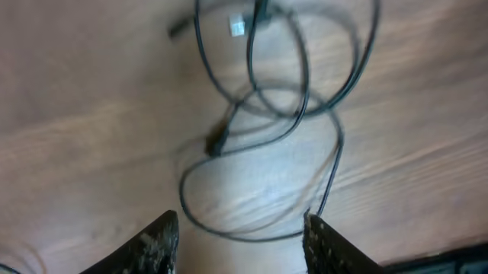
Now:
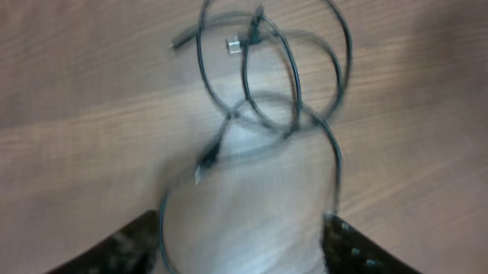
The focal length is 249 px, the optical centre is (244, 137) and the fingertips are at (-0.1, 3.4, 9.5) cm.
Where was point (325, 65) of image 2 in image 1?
[343, 48]
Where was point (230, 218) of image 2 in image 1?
[238, 187]
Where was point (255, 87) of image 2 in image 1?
[262, 77]
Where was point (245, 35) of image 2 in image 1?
[251, 14]
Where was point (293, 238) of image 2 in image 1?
[291, 202]
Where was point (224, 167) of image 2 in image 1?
[232, 149]
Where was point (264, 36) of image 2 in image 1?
[274, 16]
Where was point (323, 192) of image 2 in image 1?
[322, 167]
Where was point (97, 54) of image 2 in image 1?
[91, 45]
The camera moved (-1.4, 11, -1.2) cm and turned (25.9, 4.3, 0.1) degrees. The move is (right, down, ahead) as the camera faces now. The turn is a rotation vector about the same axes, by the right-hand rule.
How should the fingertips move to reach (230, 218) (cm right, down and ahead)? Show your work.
Match in image 1: (238, 187)
Lens distortion: small
Corrected for the turn = (238, 187) rotated by (-25.9, -4.3, -0.1) degrees = (216, 327)
Disparity in y = 327 - 218 = 109 px
Pixels from centre = 327 - 137 = 190 px
Depth = (focal length × move down - pixels from centre × move ahead) / disparity = (249 × 11 - 190 × (-1.2)) / 109 = (2739 - (-228)) / 109 = 2967 / 109 = 27.2 cm
Right of the camera = (x - centre x) × depth / focal length = (230 - 244) × 27.2 / 249 = -1.5 cm
Down from the camera = (y - centre y) × depth / focal length = (218 - 137) × 27.2 / 249 = 8.8 cm
Offset = (right, down, depth) - fingertips = (-1.5, 8.8, 27.2) - (-0.1, 3.4, 9.5) = (-1.4, 5.4, 17.7) cm
Between the fingers? no
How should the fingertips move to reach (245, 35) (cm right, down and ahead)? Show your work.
Match in image 1: (251, 14)
Lens distortion: small
Corrected for the turn = (251, 14) rotated by (-25.9, -4.3, -0.1) degrees = (232, 135)
Disparity in y = 135 - 35 = 100 px
Pixels from centre = 135 - 137 = -2 px
Depth = (focal length × move down - pixels from centre × move ahead) / disparity = (249 × 11 - (-2) × (-1.2)) / 100 = (2739 - 2.4) / 100 = 2736.6 / 100 = 27.4 cm
Right of the camera ≈ 0.1 cm
Down from the camera ≈ -11.4 cm
Offset = (right, down, depth) - fingertips = (0.1, -11.4, 27.4) - (-0.1, 3.4, 9.5) = (0.2, -14.8, 17.9) cm
Between the fingers? no
